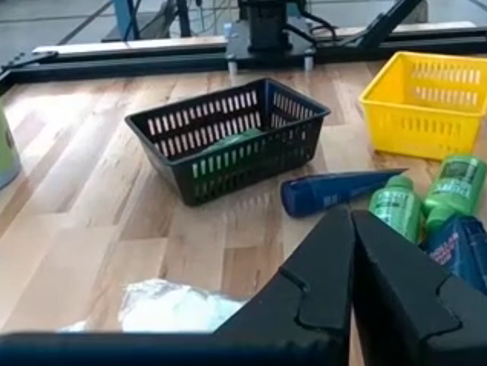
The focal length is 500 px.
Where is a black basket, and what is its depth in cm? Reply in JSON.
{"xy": [179, 127], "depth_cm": 47.5}
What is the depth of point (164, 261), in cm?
35.7
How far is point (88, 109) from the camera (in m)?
0.608
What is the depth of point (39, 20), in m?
3.892
